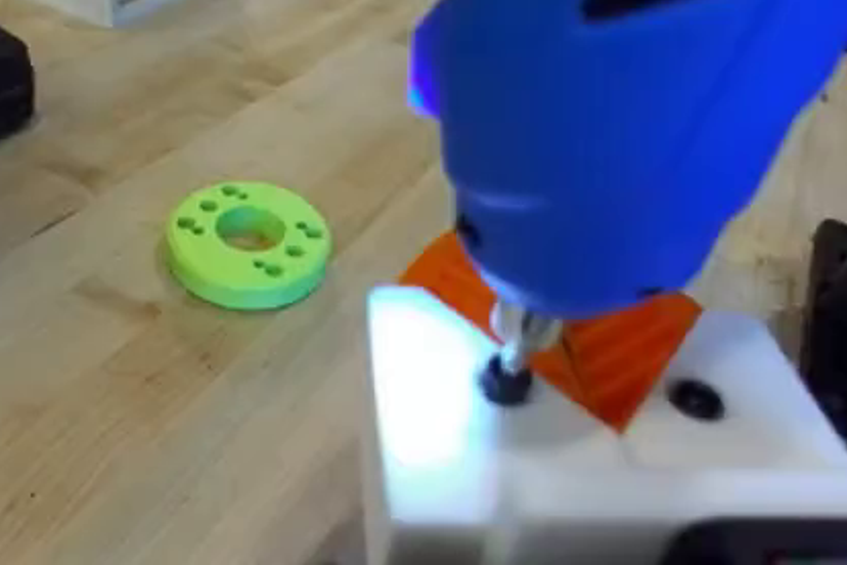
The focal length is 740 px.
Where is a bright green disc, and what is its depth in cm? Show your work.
Pixel: (248, 236)
Edge pixels: (168, 245), (330, 245)
Size in pixels = 330 - 168 = 162 px
Real size ≈ 8.5 cm
Depth = focal length * real size / size in pixels = 740 * 8.5 / 162 = 38.8 cm
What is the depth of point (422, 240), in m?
0.449
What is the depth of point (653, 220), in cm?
11.1
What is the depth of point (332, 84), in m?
0.584
